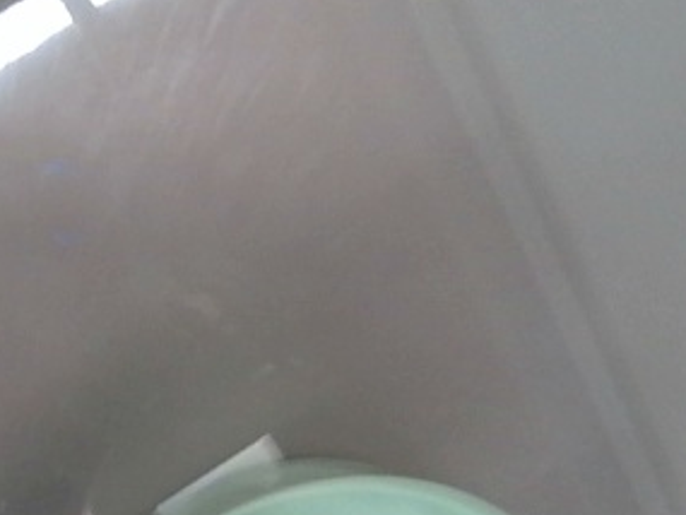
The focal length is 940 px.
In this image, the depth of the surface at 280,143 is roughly 23 cm.
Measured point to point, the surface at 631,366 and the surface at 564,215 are 5 cm apart.
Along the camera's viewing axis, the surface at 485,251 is 25 cm out.
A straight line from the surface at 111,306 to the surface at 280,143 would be 6 cm long.
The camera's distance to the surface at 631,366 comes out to 27 cm.
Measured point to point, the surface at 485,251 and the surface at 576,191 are 3 cm apart.
